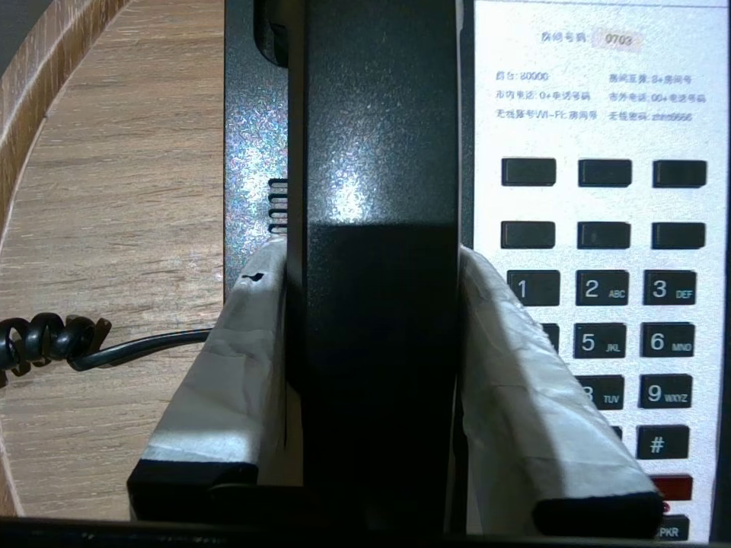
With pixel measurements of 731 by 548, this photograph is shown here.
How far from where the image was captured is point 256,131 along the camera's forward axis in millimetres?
165

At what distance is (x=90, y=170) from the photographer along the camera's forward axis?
172 mm

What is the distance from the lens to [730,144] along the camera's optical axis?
17.1 centimetres

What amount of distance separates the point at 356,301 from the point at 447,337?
0.056ft

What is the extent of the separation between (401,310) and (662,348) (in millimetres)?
117

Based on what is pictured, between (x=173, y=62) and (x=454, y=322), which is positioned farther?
(x=173, y=62)

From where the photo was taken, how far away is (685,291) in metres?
0.164

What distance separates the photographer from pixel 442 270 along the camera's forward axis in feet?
0.294

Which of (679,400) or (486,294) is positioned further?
(679,400)

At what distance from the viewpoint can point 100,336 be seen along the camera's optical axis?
166mm

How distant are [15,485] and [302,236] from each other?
155 millimetres

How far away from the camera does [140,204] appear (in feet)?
0.569

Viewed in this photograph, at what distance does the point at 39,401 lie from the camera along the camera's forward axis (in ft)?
0.536

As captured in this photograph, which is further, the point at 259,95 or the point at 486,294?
the point at 259,95

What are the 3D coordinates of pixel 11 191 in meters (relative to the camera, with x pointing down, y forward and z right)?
(-0.030, 0.167, -0.128)

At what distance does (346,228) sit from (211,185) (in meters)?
0.105

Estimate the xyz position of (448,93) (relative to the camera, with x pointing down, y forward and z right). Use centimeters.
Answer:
(-3.2, 9.0, 1.4)
